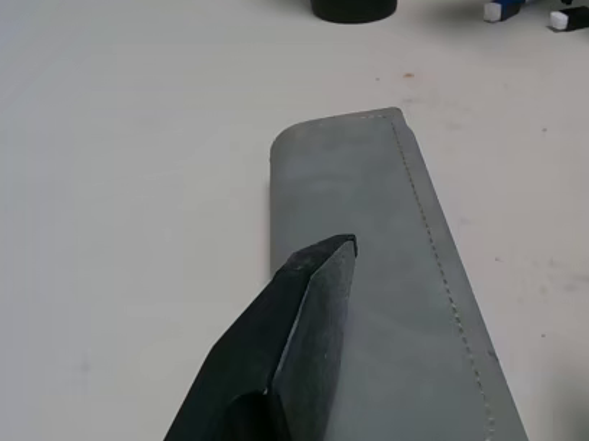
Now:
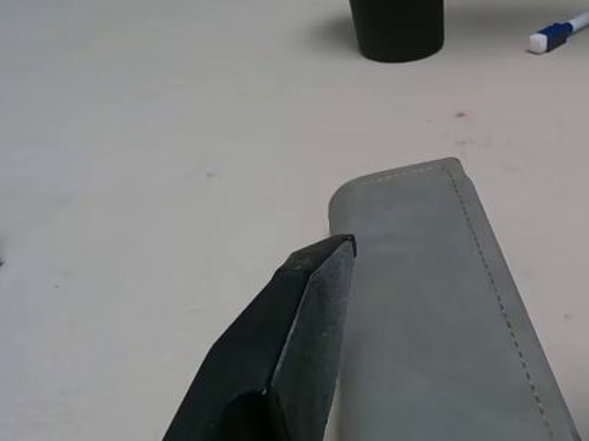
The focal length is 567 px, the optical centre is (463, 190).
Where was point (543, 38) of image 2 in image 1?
[497, 7]
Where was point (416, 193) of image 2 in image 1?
[357, 139]
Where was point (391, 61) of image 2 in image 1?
[343, 22]
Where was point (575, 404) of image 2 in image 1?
[498, 336]
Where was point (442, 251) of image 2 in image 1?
[378, 192]
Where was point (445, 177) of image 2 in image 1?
[386, 125]
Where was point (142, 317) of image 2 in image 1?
[74, 253]
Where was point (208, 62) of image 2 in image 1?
[154, 13]
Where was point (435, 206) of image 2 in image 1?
[374, 152]
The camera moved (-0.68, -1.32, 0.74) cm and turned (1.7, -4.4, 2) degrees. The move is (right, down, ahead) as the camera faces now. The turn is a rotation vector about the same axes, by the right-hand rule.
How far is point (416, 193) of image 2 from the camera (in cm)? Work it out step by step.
In image 1: (357, 139)
Lens distortion: small
Corrected for the turn = (357, 139) rotated by (-1.7, 4.4, -2) degrees = (400, 159)
Shift in y = 159 - 193 = -34 px
Pixels from centre = 159 - 190 = -31 px
Depth = (focal length · move down - pixels from centre · move ahead) / shift = (567 · (-1.32) - (-31) · 0.74) / (-34) = (-748.44 - (-22.94)) / (-34) = -725.5 / (-34) = 21.3 cm
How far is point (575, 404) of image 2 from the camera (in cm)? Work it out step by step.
In image 1: (498, 336)
Lens distortion: small
Corrected for the turn = (498, 336) rotated by (-1.7, 4.4, -2) degrees = (548, 353)
Shift in y = 353 - 404 = -51 px
Pixels from centre = 353 - 190 = 163 px
Depth = (focal length · move down - pixels from centre · move ahead) / shift = (567 · (-1.32) - 163 · 0.74) / (-51) = (-748.44 - 120.62) / (-51) = -869.06 / (-51) = 17.0 cm
